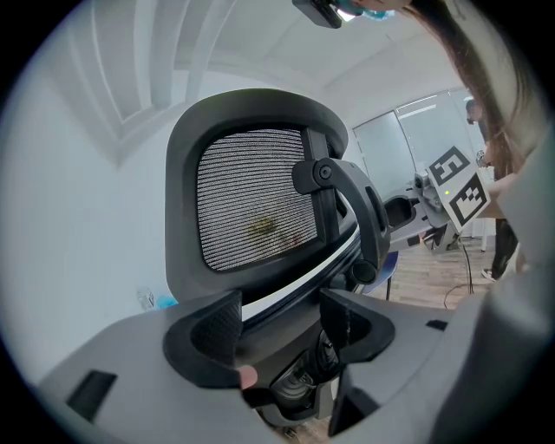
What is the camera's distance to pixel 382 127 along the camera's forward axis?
5.100ft

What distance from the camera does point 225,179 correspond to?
0.320 ft

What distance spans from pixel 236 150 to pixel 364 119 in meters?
2.862

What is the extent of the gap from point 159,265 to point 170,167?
0.767m

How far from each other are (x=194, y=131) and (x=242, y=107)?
0.040 m

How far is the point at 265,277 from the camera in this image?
0.095 meters

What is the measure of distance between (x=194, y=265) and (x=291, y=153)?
12.3cm

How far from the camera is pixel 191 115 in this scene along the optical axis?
0.223 ft

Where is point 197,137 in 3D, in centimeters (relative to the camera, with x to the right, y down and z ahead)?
(-5.9, -6.2, 7.6)

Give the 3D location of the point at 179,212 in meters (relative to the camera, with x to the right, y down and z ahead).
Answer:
(-0.070, -0.008, 0.079)

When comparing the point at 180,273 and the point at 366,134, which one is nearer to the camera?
the point at 180,273

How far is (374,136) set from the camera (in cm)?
171.9

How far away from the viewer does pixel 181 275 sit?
8.0 centimetres

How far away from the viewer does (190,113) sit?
0.067m

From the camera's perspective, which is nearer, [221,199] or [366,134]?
[221,199]

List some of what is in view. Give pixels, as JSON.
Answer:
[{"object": "chair", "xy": [252, 208]}]

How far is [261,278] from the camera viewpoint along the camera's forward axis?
0.094m
